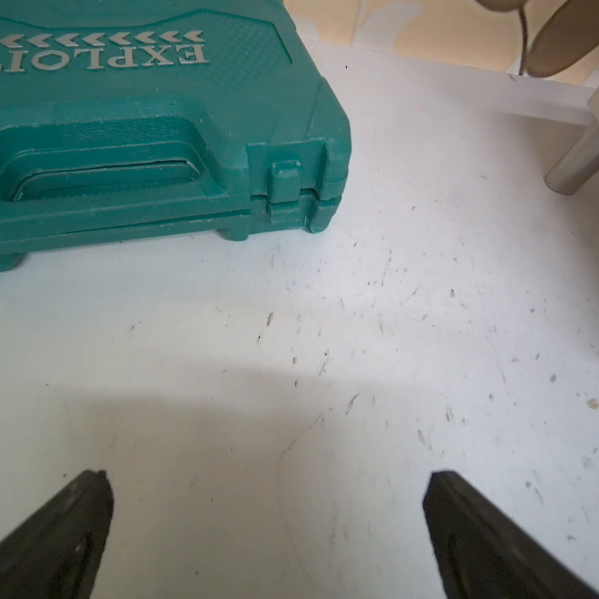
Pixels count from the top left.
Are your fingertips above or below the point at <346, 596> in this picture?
Above.
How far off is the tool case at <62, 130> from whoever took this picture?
Approx. 154 mm.
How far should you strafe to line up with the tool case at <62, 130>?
Left by 95 mm.
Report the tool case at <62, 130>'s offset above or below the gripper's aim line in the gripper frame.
Up by 83 mm.
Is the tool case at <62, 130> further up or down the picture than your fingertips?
Up.
